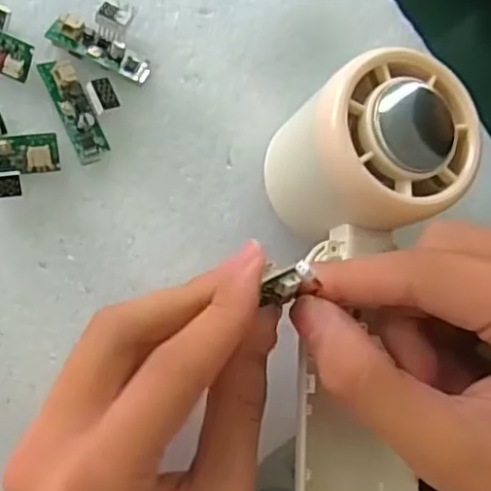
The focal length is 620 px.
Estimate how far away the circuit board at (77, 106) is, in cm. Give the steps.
Edges: (53, 61), (98, 159)
Actual size ≈ 4.0 cm
Size in the image = √((98 − 53)² + (159 − 61)²) = 108 px
Distance from the camera = focal length × actual size / size in the image = 620 × 4.0 / 108 = 23.0 cm
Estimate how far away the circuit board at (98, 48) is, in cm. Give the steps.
Edges: (46, 30), (149, 76)
Actual size ≈ 4.2 cm
Size in the image = √((149 − 46)² + (76 − 30)²) = 113 px
Distance from the camera = focal length × actual size / size in the image = 620 × 4.2 / 113 = 23.0 cm
